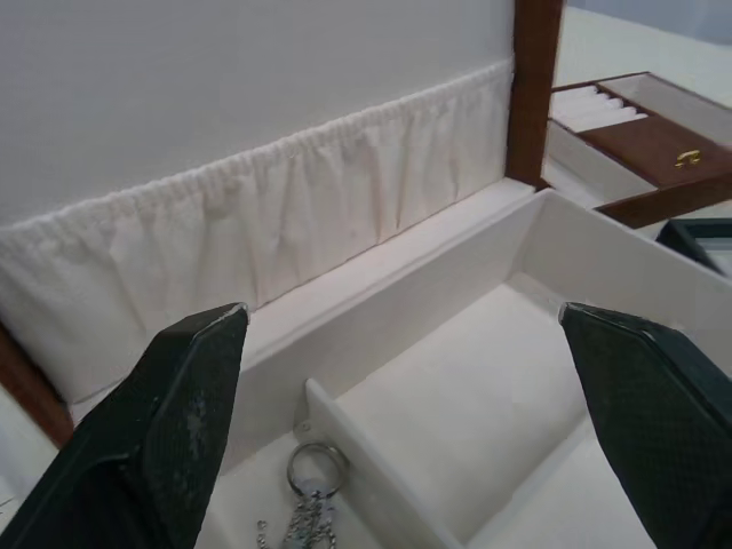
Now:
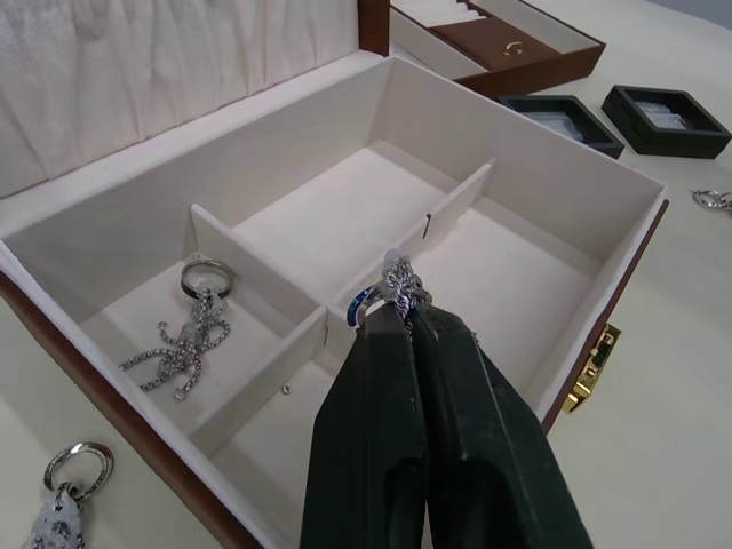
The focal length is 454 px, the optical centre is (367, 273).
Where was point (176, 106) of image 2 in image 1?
[301, 269]
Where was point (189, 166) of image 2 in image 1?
[308, 343]
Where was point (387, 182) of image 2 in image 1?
[529, 335]
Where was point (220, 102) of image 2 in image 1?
[347, 257]
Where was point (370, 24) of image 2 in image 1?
[519, 159]
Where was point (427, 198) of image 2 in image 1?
hidden
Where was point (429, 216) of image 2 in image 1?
hidden
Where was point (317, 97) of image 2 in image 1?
[455, 248]
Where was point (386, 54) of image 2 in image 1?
[536, 183]
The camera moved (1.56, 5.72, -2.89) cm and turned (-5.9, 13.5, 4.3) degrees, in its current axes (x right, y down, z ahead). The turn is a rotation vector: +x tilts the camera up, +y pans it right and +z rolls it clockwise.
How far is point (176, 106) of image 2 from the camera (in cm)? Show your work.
Same point in image 1: (301, 269)
Lens distortion: small
Corrected for the turn = (301, 269) rotated by (5.9, -13.5, -4.3) degrees = (183, 230)
Parallax in y = 230 − 106 = 124 px
Pixels from centre = 230 − 273 = -43 px
Depth = (focal length × move down − pixels from centre × move ahead) ÷ parallax = (454 × 5.72 − (-43) × (-2.89)) ÷ 124 = (2596.88 − 124.27) ÷ 124 = 2472.61 ÷ 124 = 19.9 cm
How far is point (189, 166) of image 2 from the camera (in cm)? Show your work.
Same point in image 1: (308, 343)
Lens distortion: small
Corrected for the turn = (308, 343) rotated by (5.9, -13.5, -4.3) degrees = (199, 307)
Parallax in y = 307 − 166 = 141 px
Pixels from centre = 307 − 273 = 34 px
Depth = (focal length × move down − pixels from centre × move ahead) ÷ parallax = (454 × 5.72 − 34 × (-2.89)) ÷ 141 = (2596.88 − (-98.26)) ÷ 141 = 2695.14 ÷ 141 = 19.1 cm
